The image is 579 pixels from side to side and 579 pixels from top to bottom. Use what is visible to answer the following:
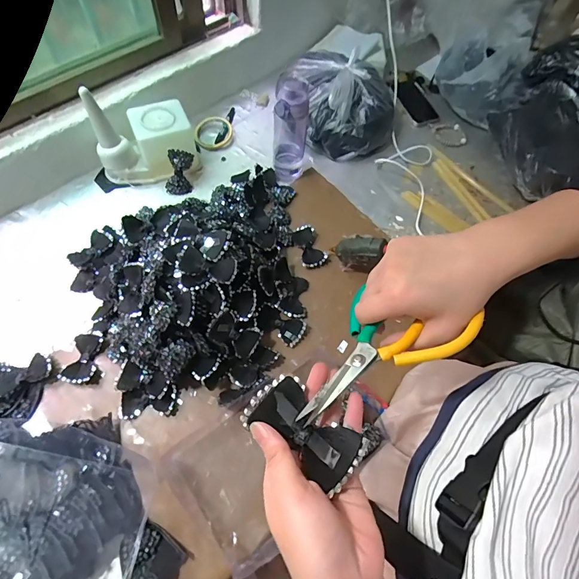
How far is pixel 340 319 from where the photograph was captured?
72.2 centimetres

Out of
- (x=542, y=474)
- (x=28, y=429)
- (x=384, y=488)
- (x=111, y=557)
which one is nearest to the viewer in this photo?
(x=542, y=474)

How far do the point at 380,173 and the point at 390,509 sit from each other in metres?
0.723

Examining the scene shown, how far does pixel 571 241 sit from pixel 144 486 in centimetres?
61.7

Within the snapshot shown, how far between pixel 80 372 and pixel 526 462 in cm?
63.1

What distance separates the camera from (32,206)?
0.797 metres

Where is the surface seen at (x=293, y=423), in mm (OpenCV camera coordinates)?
(4, 105, 294)

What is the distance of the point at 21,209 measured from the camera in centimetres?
79.4

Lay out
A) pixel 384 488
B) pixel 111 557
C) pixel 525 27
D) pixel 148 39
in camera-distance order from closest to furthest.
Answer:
pixel 384 488 → pixel 111 557 → pixel 148 39 → pixel 525 27

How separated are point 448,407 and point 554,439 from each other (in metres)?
0.113

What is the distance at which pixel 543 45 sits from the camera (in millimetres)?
1080

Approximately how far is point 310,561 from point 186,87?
0.967 meters

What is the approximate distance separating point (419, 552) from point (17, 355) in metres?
0.677

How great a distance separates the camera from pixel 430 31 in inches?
42.53

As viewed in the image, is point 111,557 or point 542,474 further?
point 111,557

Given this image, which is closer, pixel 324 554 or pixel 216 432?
pixel 324 554

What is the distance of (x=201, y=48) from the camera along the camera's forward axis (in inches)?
34.65

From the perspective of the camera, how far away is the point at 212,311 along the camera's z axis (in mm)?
616

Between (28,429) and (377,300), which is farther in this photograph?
(28,429)

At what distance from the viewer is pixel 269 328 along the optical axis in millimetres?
701

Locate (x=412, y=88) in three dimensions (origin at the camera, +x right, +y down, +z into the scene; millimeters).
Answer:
(335, -547, 1025)

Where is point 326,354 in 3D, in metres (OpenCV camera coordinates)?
(0.067, 0.118, 0.680)

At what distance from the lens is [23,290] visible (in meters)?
0.714
